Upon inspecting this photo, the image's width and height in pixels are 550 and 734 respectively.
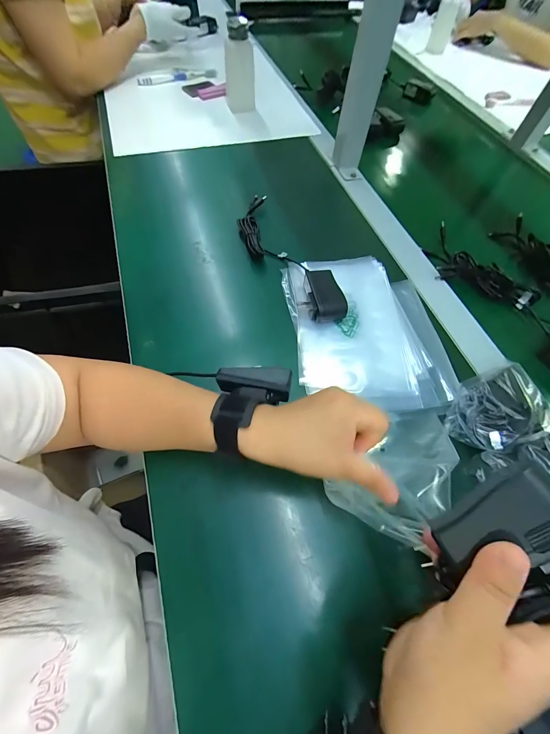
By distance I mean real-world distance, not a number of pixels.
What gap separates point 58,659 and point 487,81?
5.408 ft

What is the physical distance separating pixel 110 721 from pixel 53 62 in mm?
979

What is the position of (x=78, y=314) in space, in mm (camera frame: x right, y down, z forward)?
(-359, -96, 558)

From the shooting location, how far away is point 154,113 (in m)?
0.714

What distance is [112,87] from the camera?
26.55 inches

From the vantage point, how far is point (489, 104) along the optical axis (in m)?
0.767

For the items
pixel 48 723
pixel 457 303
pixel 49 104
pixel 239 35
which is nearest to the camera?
pixel 48 723

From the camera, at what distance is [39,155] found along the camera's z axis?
751mm

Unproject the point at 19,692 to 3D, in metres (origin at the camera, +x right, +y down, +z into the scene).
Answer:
(-0.125, 0.159, 0.149)

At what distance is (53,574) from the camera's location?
0.551 ft

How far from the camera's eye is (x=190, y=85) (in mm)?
729

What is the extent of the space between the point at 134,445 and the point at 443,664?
0.265 m

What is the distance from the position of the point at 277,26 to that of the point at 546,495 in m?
1.476

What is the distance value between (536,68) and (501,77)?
0.095 meters

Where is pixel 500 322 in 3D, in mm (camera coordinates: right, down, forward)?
(351, -69, 476)

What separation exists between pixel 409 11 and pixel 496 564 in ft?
5.320

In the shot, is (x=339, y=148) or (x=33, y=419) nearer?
(x=33, y=419)

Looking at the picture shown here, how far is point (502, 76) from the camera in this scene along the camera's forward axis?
1.017 m

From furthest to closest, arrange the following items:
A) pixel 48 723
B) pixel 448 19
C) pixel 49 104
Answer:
pixel 448 19 > pixel 49 104 > pixel 48 723

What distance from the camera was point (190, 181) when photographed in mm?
607

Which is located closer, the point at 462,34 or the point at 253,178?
the point at 253,178

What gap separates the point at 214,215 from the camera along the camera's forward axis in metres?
0.655

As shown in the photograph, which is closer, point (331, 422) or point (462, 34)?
point (331, 422)
